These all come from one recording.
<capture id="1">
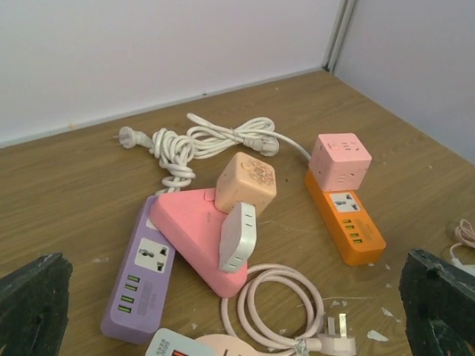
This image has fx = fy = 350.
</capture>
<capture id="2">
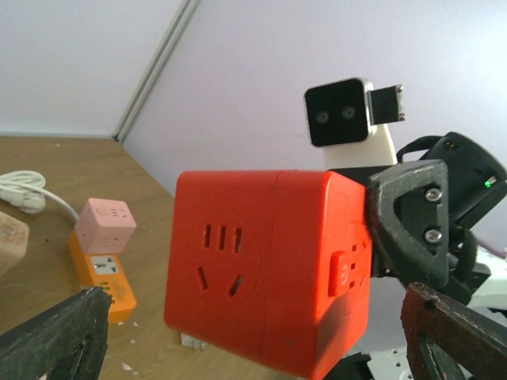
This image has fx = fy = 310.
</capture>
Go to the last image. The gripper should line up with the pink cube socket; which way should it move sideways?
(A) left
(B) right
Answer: A
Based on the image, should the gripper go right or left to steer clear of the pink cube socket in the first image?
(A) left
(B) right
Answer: A
